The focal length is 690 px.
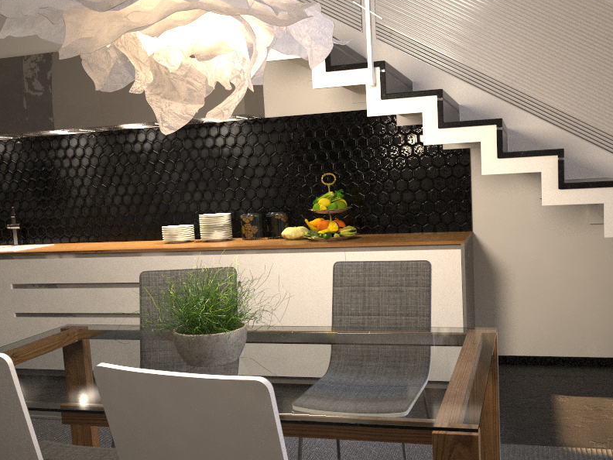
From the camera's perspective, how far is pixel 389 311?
112 inches

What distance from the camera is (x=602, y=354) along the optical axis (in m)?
4.24

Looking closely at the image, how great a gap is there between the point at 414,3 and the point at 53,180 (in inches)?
126

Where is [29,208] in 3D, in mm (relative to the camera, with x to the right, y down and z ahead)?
(-2153, -162, 5442)

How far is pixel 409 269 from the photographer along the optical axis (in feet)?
9.32

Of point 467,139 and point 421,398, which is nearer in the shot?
point 421,398

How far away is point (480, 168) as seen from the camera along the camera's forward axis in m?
4.38

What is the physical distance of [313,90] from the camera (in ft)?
15.3

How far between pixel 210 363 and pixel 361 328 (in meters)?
0.65

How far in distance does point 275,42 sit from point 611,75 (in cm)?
171

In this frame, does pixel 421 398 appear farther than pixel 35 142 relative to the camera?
No

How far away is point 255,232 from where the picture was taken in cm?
469

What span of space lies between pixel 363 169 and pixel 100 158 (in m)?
2.02

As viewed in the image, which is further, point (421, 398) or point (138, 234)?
point (138, 234)

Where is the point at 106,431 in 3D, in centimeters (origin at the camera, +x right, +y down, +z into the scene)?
(-106, 107, 363)

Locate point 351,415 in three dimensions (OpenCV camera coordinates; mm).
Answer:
(106, 440, 1606)

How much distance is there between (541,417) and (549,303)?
3.48 ft

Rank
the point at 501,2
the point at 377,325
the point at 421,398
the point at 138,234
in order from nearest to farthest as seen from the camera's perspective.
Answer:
the point at 421,398
the point at 377,325
the point at 501,2
the point at 138,234

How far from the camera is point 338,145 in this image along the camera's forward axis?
464 centimetres

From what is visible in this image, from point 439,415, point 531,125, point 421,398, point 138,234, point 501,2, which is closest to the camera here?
point 439,415

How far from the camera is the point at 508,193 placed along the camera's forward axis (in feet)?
14.2

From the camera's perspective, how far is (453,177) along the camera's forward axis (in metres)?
4.42

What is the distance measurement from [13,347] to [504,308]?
300 cm
